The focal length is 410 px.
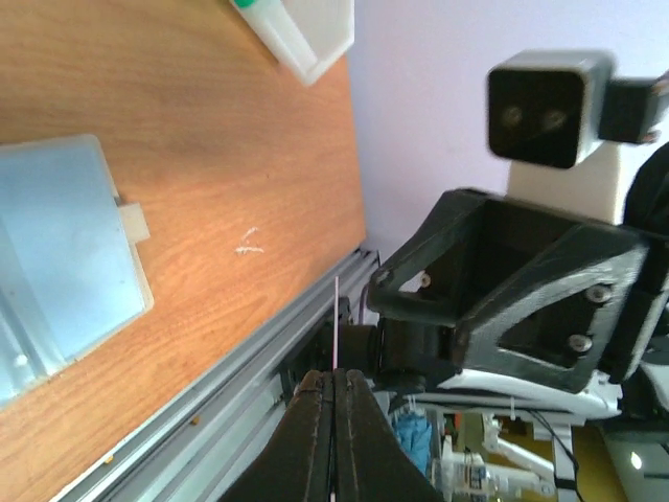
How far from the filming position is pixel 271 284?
39.2 centimetres

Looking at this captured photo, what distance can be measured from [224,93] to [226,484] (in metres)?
0.306

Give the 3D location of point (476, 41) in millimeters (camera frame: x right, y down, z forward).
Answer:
(222, -316, 622)

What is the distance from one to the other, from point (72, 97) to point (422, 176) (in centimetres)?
56.9

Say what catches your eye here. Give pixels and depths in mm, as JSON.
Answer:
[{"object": "card", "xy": [335, 325], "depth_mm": 471}]

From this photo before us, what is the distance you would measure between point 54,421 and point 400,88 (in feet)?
2.093

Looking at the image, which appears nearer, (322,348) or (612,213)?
(612,213)

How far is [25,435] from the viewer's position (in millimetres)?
180

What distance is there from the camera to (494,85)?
0.560 feet

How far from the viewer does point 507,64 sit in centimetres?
16.5

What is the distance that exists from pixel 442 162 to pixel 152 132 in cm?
52.3

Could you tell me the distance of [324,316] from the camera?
49.3 centimetres

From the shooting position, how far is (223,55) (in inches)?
13.11

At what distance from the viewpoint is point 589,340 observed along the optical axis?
153 millimetres

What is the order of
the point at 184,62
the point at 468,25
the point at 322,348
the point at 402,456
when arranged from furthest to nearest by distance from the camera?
the point at 468,25 → the point at 322,348 → the point at 184,62 → the point at 402,456

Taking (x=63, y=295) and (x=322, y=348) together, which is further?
(x=322, y=348)

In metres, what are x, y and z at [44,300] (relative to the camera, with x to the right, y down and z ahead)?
(-0.129, 0.024, 0.182)

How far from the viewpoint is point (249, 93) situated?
0.369 meters
